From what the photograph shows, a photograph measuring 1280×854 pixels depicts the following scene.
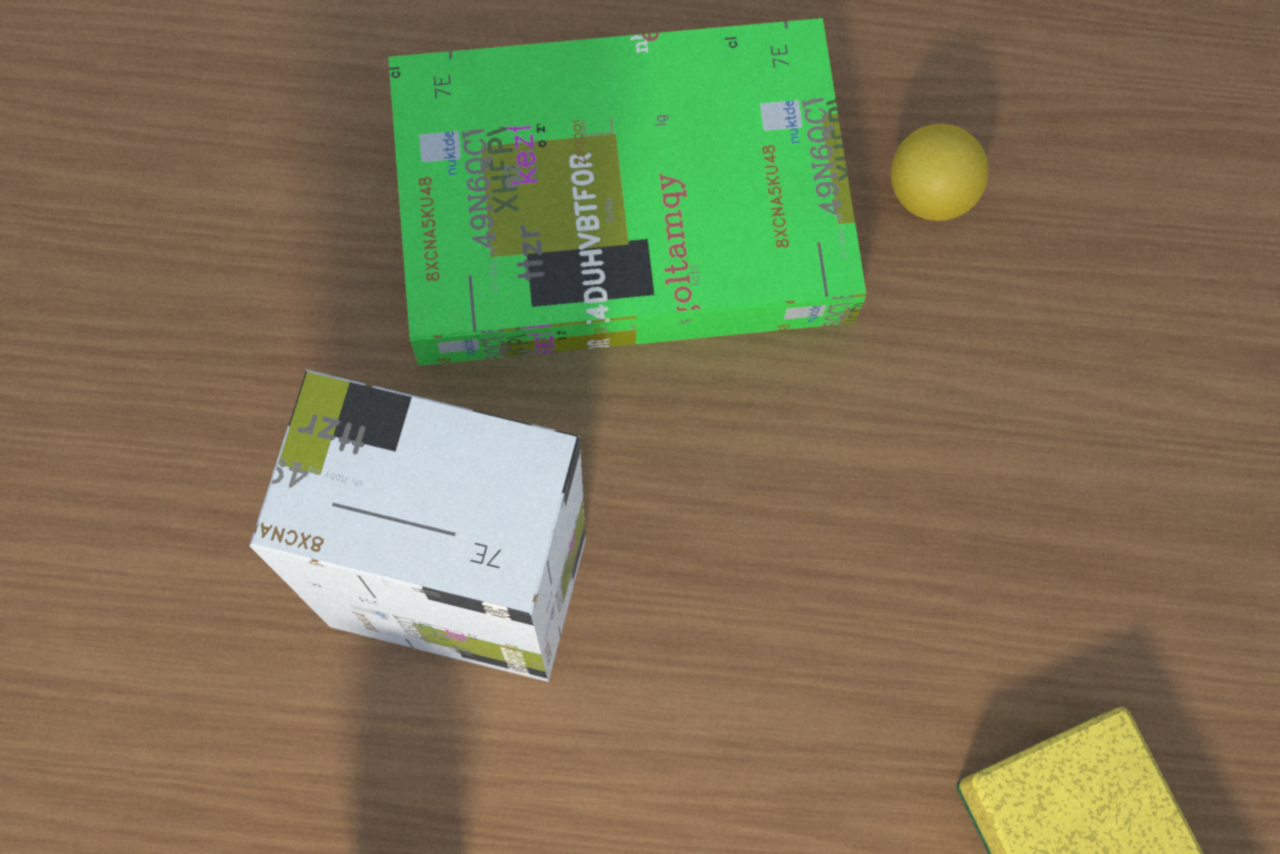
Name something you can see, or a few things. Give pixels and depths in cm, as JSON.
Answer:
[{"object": "ball", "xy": [939, 172], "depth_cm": 71.4}]

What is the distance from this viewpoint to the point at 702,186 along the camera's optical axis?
28.21 inches

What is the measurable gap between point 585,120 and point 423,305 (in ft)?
0.362

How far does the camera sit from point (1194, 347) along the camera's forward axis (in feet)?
2.417

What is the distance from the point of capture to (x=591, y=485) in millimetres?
714

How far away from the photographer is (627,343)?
73.0 cm

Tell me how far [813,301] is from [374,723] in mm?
256

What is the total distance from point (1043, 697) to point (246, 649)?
335mm

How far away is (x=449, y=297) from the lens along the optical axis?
70.0 cm

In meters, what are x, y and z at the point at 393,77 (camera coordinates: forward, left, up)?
(0.728, 0.109, 0.155)

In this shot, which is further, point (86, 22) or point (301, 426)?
point (86, 22)

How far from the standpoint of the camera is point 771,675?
692 millimetres

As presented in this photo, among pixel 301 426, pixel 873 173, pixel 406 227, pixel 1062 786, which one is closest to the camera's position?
pixel 301 426

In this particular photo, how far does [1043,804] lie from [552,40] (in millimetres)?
406

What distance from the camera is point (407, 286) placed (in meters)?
0.701

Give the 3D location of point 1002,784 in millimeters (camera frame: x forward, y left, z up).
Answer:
(647, -142, -141)

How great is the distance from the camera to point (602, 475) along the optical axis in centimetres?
71.5

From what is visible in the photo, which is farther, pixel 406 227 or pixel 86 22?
pixel 86 22
